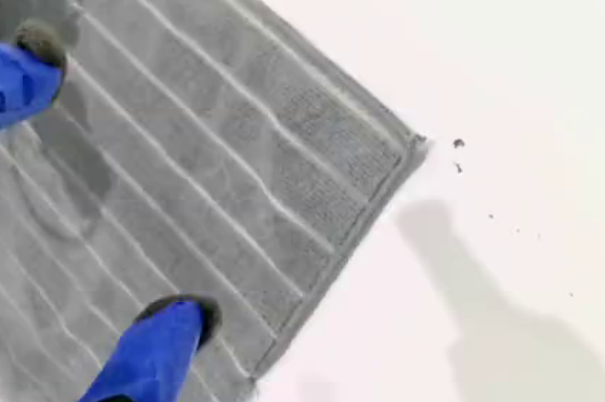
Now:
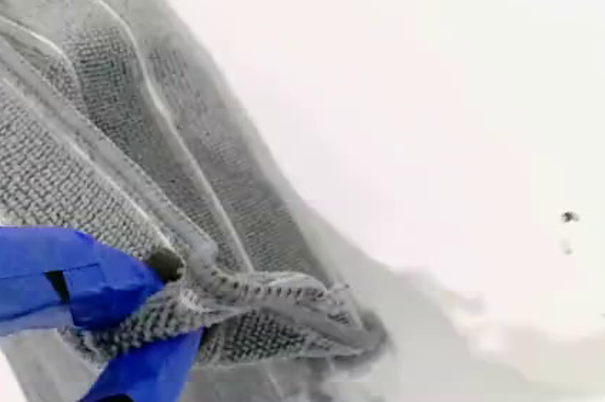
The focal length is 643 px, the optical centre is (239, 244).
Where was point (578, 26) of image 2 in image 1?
[501, 43]
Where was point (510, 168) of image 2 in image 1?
[465, 158]
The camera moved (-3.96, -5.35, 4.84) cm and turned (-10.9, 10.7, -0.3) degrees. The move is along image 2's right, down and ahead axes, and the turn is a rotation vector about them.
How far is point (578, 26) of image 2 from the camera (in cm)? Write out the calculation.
In image 1: (501, 43)
Lens distortion: small
Corrected for the turn = (501, 43) rotated by (10.9, -10.7, 0.3) degrees = (385, -84)
Shift in x = 385 - 578 = -193 px
Pixels from centre = 385 - 239 = 146 px
Depth = (focal length * move right - pixels from centre * move ahead) / shift = (643 * (-3.96) - 146 * 4.84) / (-193) = (-2546.28 - 706.64) / (-193) = -3252.92 / (-193) = 16.9 cm
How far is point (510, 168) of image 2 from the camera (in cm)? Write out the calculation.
In image 1: (465, 158)
Lens distortion: small
Corrected for the turn = (465, 158) rotated by (10.9, -10.7, 0.3) degrees = (344, 36)
Shift in x = 344 - 510 = -166 px
Pixels from centre = 344 - 239 = 105 px
Depth = (focal length * move right - pixels from centre * move ahead) / shift = (643 * (-3.96) - 105 * 4.84) / (-166) = (-2546.28 - 508.2) / (-166) = -3054.48 / (-166) = 18.4 cm
